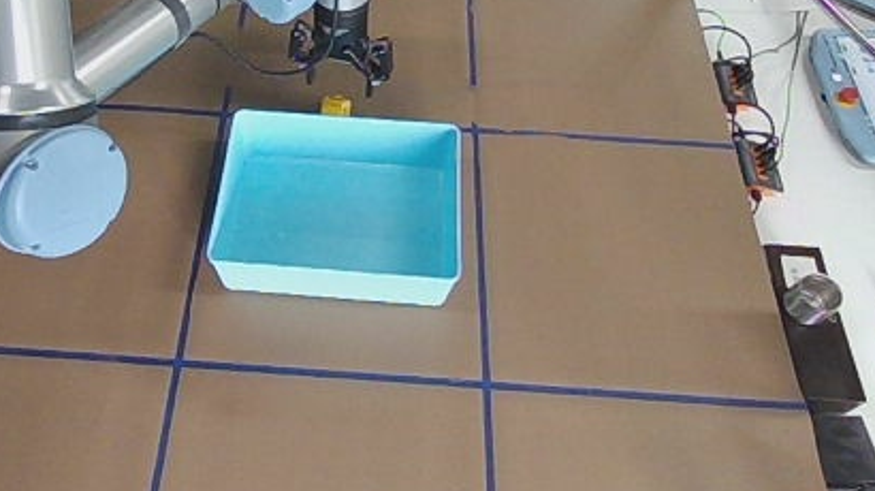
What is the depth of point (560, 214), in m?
1.15
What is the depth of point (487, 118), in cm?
125.3
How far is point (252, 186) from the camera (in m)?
1.17
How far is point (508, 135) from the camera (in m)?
1.23
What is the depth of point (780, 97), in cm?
138.9
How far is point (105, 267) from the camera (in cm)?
109.9
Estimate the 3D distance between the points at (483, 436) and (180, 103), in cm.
67.3
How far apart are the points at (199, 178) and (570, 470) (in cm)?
63.9
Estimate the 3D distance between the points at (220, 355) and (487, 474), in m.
0.36
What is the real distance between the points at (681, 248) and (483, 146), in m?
0.32
